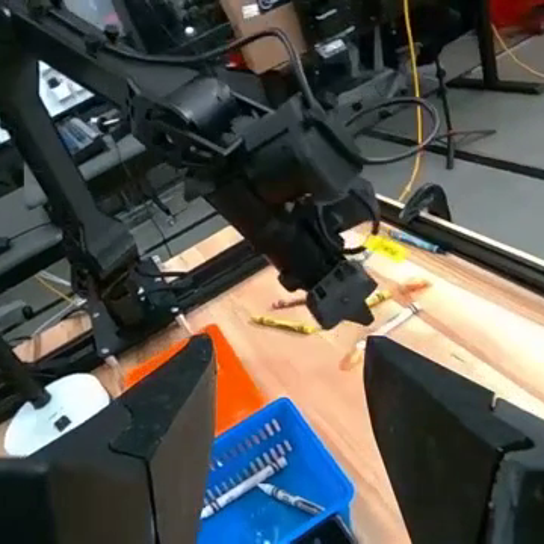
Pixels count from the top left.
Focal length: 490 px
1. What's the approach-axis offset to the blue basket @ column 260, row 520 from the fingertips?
20.3 cm forward.
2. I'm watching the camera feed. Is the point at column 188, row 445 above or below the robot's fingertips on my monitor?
Below.
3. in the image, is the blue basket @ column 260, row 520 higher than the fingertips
No.
